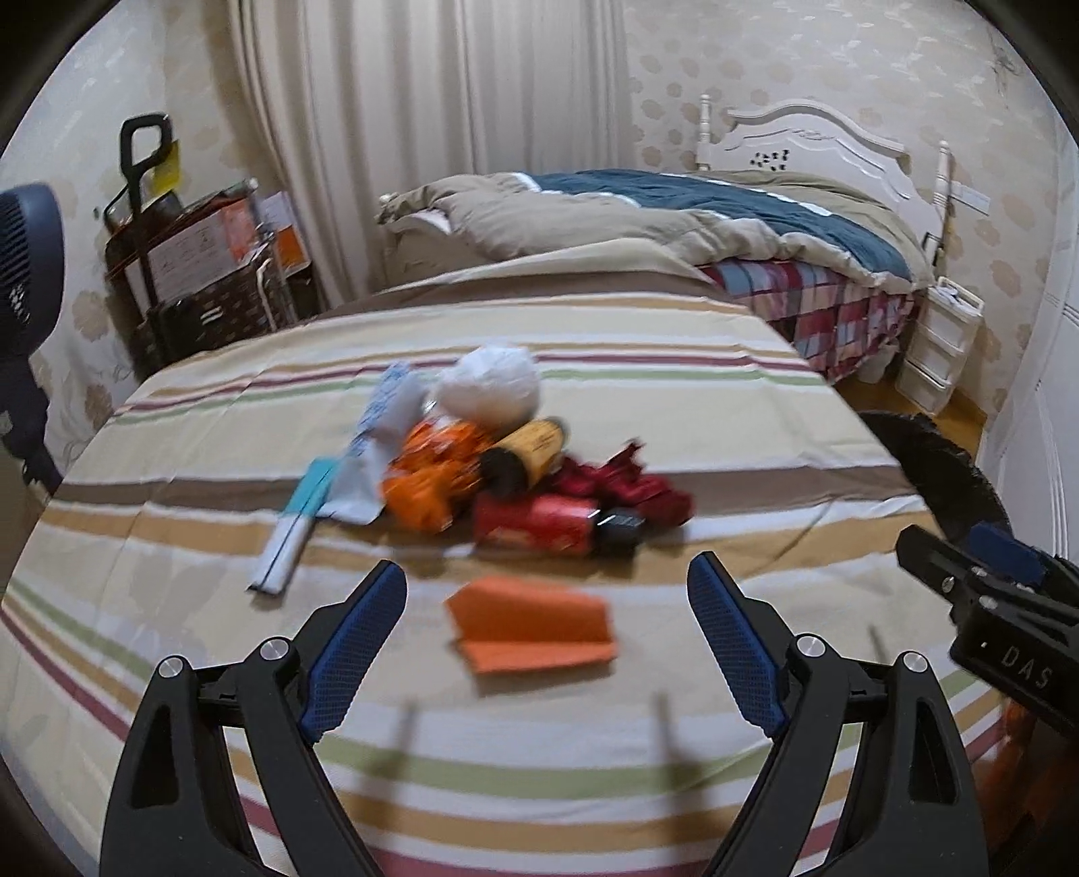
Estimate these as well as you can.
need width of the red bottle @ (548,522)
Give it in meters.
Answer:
Approximately 0.024 m.
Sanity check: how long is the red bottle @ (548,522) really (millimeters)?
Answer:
Approximately 69 mm.
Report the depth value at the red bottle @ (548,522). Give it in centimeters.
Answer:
Approximately 16.5 cm.
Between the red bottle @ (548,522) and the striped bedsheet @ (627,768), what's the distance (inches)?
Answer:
Approximately 4.0 in.
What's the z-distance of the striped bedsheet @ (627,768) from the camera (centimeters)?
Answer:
Approximately 10.7 cm.
